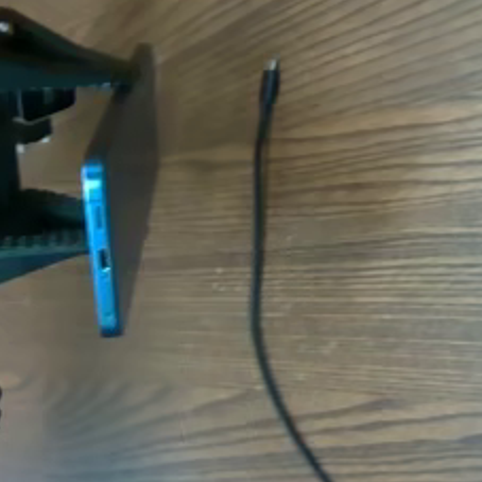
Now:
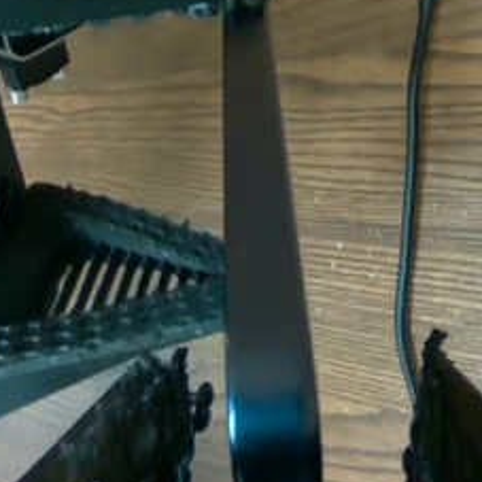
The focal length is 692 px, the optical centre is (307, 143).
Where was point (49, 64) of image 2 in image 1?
[41, 131]
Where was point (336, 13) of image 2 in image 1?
[219, 119]
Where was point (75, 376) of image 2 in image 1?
[39, 264]
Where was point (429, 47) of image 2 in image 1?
[268, 136]
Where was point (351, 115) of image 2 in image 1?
[226, 182]
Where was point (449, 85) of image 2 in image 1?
[278, 158]
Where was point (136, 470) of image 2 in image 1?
on the gripper
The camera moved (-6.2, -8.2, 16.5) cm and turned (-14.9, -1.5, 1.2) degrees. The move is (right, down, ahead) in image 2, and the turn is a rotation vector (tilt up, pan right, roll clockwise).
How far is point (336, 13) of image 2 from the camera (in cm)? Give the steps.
Match in image 1: (219, 119)
Lens distortion: small
Corrected for the turn = (219, 119) rotated by (14.9, 1.5, -1.2) degrees = (232, -65)
Shift in x = 232 - 336 = -104 px
Pixels from centre = 232 - 307 = -75 px
Depth = (focal length * move right - pixels from centre * move ahead) / shift = (692 * (-6.2) - (-75) * 16.5) / (-104) = (-4290.4 - (-1237.5)) / (-104) = -3052.9 / (-104) = 29.4 cm
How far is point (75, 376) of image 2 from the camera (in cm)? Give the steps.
Match in image 1: (39, 264)
Lens distortion: small
Corrected for the turn = (39, 264) rotated by (14.9, 1.5, -1.2) degrees = (63, 88)
Shift in y = 88 - 376 = -288 px
Pixels from centre = 88 - 143 = -55 px
Depth = (focal length * move down - pixels from centre * move ahead) / shift = (692 * (-8.2) - (-55) * 16.5) / (-288) = (-5674.4 - (-907.5)) / (-288) = -4766.9 / (-288) = 16.6 cm
